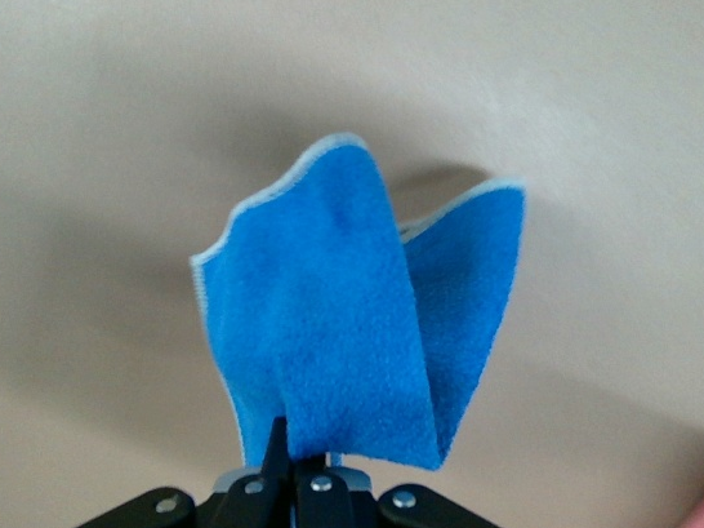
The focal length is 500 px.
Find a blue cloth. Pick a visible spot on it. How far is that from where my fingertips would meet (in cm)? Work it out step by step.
Where the fingertips would meet: pixel (301, 442), depth ≈ 16.4 cm
Blue cloth: pixel (352, 323), depth ≈ 13.8 cm
Ahead = object depth − fingertip depth = 13.8 − 16.4 = -2.6 cm
Right of the fingertips ≈ 1.6 cm
Down from the fingertips ≈ -4.2 cm
Straight-line distance = √(ahead² + right² + down²) = √((-2.6)² + 1.6² + (-4.2)²) = 5.2 cm
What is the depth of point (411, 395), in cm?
13.5
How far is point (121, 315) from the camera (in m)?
0.316
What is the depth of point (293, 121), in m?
0.269
